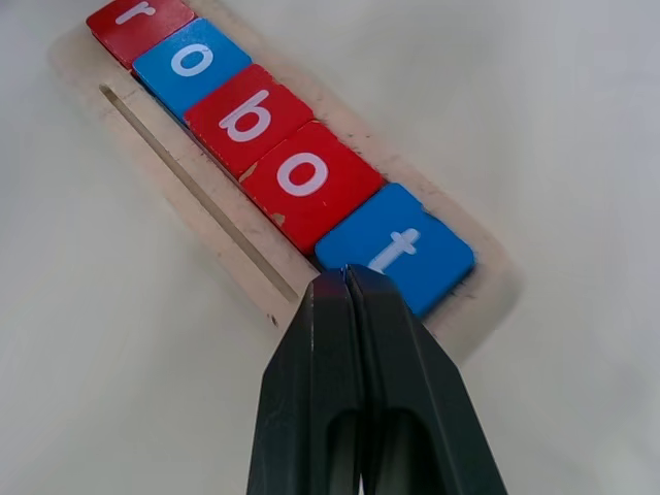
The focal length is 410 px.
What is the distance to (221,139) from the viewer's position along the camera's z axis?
13.0 cm

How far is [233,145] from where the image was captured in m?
0.129

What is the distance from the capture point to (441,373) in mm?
64

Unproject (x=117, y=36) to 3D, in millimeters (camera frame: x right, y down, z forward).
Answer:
(-79, -80, 153)

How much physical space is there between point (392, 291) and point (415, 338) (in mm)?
11

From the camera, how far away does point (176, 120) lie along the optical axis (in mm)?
140

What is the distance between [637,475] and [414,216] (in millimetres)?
91

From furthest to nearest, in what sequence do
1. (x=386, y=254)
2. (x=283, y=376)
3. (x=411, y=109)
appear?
(x=411, y=109) → (x=386, y=254) → (x=283, y=376)

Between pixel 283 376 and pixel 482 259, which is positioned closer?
pixel 283 376

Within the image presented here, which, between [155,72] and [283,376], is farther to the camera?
[155,72]

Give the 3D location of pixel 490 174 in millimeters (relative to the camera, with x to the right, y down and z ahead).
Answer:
(57, -25, 139)

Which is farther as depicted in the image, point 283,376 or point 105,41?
point 105,41

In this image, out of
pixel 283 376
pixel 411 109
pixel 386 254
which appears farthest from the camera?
pixel 411 109

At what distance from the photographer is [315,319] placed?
0.070 metres

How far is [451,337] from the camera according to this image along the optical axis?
108 millimetres

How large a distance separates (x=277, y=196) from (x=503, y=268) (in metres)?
0.070

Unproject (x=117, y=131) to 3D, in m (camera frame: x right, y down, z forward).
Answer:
(-0.074, -0.041, 0.144)

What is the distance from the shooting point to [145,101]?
144mm

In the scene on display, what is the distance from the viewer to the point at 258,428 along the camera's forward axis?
0.061 m

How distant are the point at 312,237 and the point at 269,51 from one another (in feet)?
0.316

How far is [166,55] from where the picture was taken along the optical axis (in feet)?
0.478

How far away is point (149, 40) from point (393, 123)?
0.096 meters

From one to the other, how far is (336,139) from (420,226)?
3.8cm
